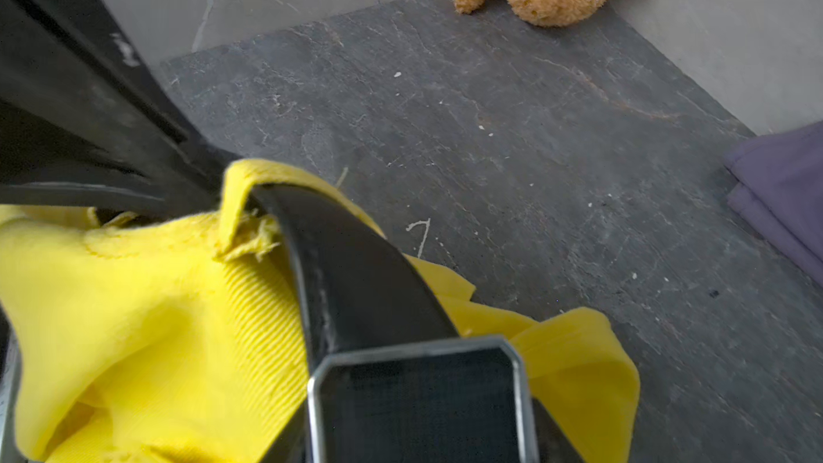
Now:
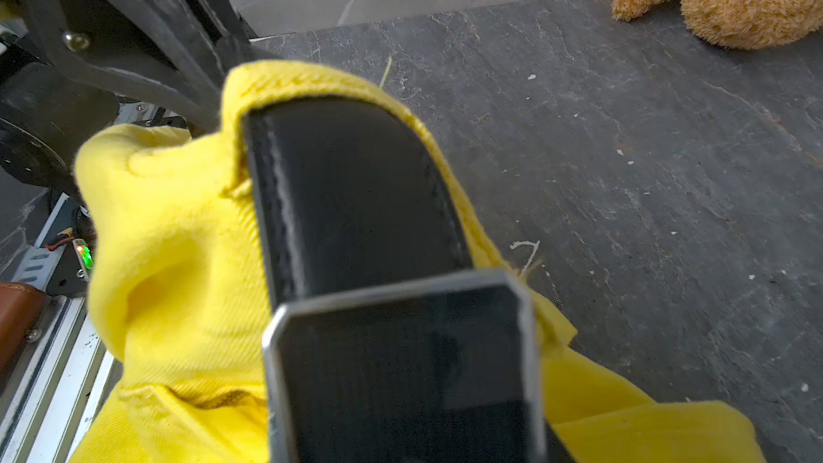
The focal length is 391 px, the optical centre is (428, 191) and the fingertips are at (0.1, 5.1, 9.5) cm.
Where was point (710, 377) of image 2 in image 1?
[574, 289]
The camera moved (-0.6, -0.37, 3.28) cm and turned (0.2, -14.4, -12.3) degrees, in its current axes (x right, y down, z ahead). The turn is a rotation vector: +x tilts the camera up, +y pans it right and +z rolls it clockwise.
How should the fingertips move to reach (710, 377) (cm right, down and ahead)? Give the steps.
Match in image 1: (574, 289)
Lens distortion: small
Corrected for the turn = (574, 289) rotated by (-0.2, 14.4, 12.3) degrees = (670, 348)
Parallax in x = 670 - 710 = -40 px
Pixels from centre = 670 - 428 = 242 px
Depth = (focal length * move right - pixels from centre * move ahead) / parallax = (391 * (-0.6) - 242 * 3.28) / (-40) = (-234.6 - 793.76) / (-40) = -1028.36 / (-40) = 25.7 cm
Right of the camera ≈ 18.7 cm
Down from the camera ≈ 11.5 cm
Offset = (right, down, depth) - fingertips = (18.7, 11.5, 25.7) - (0.1, 5.1, 9.5) = (18.6, 6.4, 16.2) cm
Between the fingers? no
